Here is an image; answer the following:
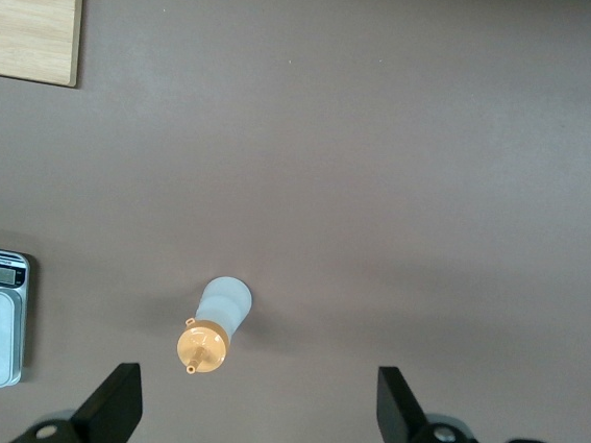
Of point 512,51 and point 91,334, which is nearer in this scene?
point 512,51

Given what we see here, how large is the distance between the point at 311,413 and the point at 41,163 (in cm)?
53.5

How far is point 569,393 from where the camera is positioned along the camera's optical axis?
60.7 centimetres

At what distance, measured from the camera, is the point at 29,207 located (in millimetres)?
561

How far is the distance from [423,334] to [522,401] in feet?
0.632

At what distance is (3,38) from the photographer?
512 millimetres

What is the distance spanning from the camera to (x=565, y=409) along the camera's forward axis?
612 mm

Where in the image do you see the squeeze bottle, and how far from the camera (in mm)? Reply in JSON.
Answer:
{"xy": [217, 326], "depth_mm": 437}

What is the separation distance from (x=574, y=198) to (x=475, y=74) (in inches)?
8.75

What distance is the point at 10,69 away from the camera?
51.8cm

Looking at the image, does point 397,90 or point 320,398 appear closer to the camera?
point 397,90

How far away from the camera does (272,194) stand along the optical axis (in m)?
0.559

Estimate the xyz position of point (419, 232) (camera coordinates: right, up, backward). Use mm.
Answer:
(174, -16, -569)

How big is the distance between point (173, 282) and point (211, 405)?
7.95 inches

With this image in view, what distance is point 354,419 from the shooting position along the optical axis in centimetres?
61.3

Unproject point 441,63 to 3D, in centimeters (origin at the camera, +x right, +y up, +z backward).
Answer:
(19.2, 20.8, -53.4)

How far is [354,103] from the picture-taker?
0.541m

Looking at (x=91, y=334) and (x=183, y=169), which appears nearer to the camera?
(x=183, y=169)
